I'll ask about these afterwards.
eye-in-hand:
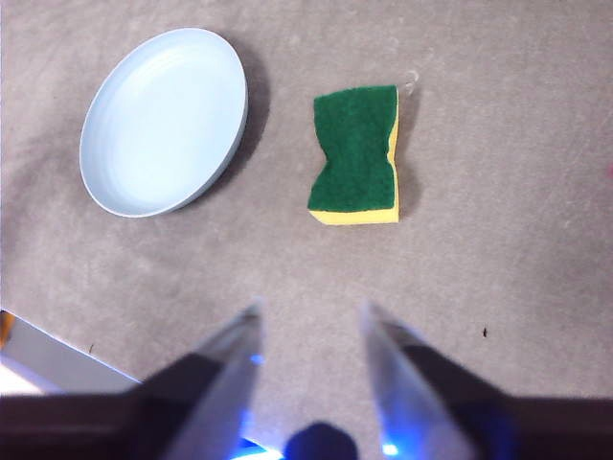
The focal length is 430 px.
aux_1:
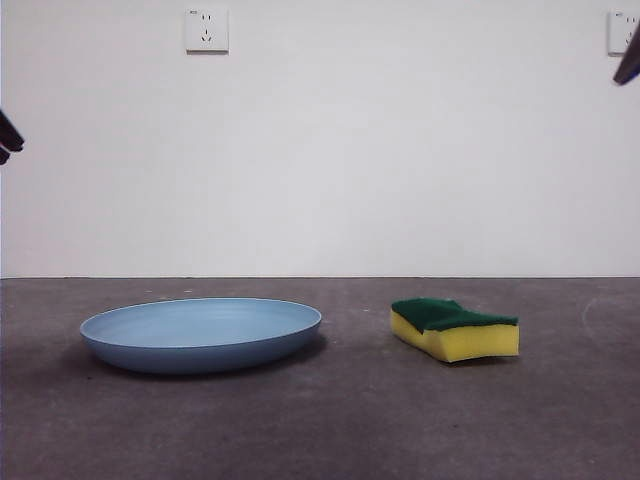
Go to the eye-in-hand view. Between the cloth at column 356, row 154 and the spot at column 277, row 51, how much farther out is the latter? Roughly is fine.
0.10 metres.

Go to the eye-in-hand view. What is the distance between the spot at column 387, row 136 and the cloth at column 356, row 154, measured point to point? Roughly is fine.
0.03 metres.

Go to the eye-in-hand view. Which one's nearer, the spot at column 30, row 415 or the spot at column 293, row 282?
The spot at column 30, row 415.

